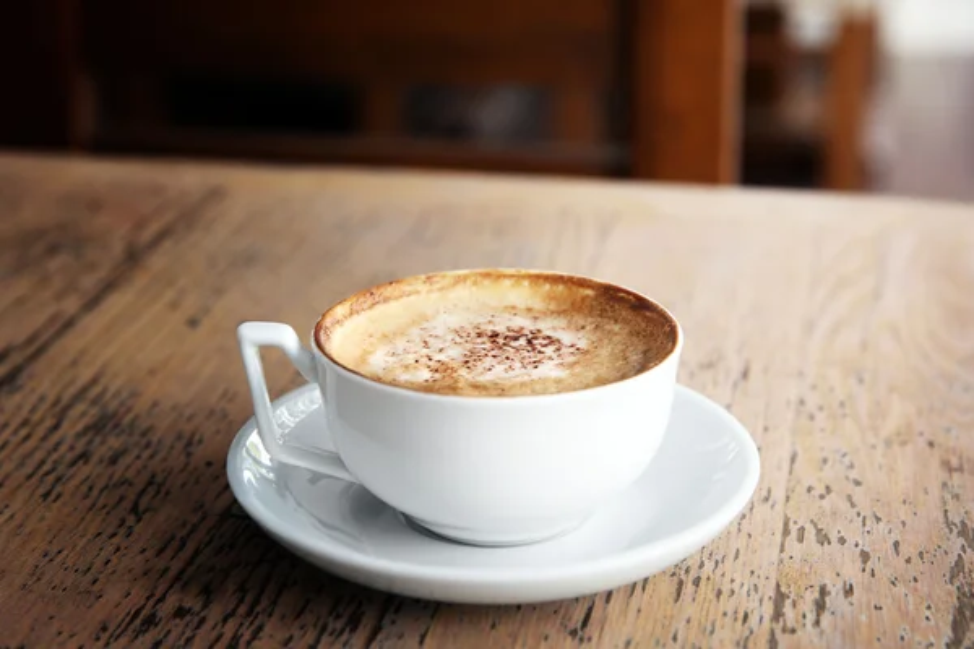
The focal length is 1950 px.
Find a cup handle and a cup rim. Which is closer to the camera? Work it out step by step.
Cup handle: at (263, 399), depth ~ 58.2 cm
Cup rim: at (497, 398), depth ~ 52.9 cm
Depths: 52.9 < 58.2
Closer to the camera: cup rim
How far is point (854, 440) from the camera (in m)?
0.665
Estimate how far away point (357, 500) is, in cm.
58.7
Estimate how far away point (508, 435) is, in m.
0.533
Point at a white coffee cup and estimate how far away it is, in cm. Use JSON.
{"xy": [474, 443], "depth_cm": 53.4}
